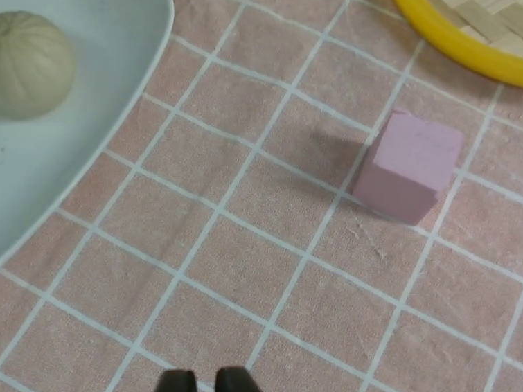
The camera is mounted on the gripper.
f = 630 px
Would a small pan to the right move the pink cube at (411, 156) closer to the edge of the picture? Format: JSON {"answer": "no"}
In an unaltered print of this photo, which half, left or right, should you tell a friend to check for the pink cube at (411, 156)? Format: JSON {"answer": "right"}
